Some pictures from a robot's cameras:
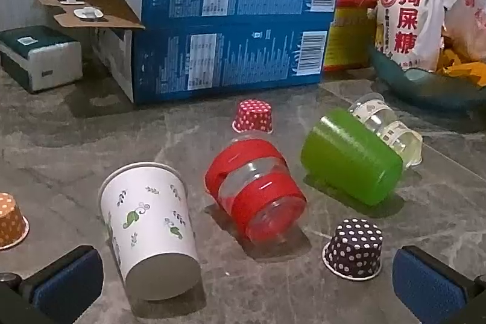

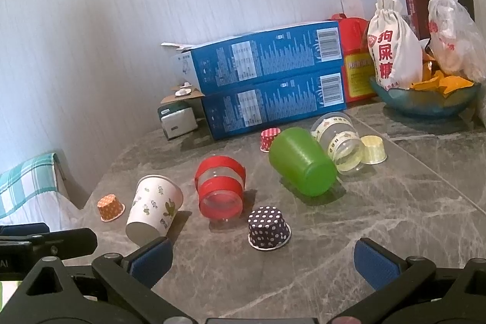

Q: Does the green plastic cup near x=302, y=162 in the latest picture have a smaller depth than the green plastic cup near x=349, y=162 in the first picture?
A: Yes.
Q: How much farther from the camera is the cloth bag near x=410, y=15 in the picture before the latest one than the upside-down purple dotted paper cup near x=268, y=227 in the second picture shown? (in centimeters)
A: 30.0 cm.
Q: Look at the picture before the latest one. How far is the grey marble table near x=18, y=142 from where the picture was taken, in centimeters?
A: About 46.3 cm.
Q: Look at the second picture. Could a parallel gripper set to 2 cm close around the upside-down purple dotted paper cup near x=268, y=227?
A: No.
